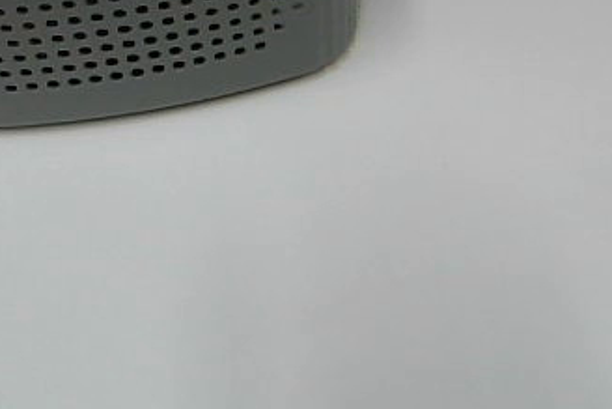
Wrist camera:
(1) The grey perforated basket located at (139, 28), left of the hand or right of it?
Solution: Compared with the jaws, the grey perforated basket located at (139, 28) is off to the left.
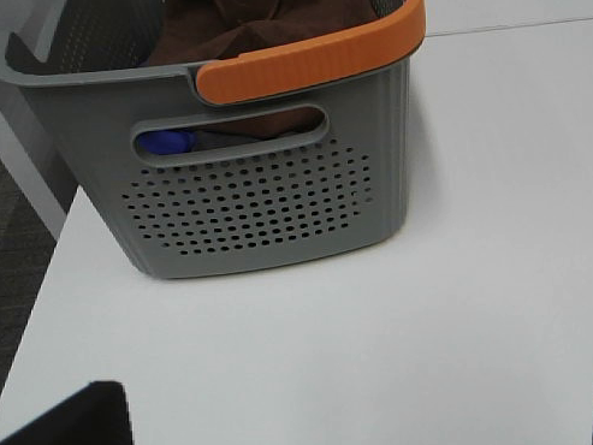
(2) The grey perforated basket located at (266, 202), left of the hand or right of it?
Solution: Compared with the jaws, the grey perforated basket located at (266, 202) is off to the left.
